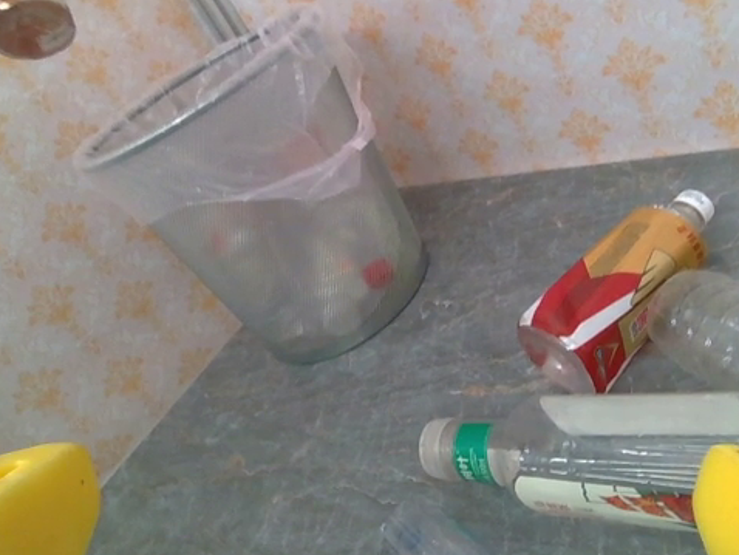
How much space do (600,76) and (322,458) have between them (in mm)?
446

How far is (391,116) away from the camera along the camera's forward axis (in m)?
0.78

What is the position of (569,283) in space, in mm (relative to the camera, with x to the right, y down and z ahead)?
(141, 4, 421)

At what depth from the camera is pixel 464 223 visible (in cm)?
68.8

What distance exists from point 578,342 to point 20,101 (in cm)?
63.2

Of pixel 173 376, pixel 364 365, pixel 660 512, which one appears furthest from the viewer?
pixel 173 376

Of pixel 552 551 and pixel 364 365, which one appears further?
pixel 364 365

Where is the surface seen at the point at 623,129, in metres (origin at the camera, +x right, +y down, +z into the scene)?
(0.262, -0.153, 0.604)

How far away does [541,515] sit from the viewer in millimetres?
377

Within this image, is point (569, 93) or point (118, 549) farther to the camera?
point (569, 93)

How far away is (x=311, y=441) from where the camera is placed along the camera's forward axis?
54.0 centimetres

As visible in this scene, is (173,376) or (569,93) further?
(173,376)

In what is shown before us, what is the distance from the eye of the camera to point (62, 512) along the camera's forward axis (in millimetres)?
89

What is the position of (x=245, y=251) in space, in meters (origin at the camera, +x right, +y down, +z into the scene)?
(-0.110, -0.024, 0.540)

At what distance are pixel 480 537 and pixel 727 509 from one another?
1.084ft

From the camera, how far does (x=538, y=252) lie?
0.57 meters

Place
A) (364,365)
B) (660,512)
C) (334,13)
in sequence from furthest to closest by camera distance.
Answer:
(334,13) > (364,365) > (660,512)

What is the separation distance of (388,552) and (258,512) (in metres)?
0.19

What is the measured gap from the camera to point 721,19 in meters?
0.48

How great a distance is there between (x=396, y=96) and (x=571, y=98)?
22.8cm

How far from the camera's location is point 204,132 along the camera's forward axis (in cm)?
46.3

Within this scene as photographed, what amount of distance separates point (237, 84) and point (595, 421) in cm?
34.2

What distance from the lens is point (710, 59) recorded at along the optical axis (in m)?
0.51
